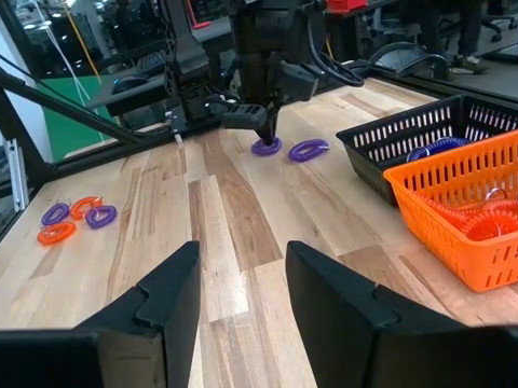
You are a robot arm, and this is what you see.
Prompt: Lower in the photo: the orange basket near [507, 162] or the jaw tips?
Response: The jaw tips.

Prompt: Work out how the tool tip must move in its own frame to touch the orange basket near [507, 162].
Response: Right by 245 millimeters; down by 24 millimeters; forward by 200 millimeters.

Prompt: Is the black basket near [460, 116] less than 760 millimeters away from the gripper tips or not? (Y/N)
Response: Y.

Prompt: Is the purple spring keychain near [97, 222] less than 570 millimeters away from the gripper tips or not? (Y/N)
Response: Y.

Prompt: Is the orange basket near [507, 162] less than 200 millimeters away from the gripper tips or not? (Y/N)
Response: N.

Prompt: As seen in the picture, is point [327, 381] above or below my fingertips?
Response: Below.

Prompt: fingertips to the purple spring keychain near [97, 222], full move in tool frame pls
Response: Left by 180 millimeters; down by 156 millimeters; forward by 360 millimeters.

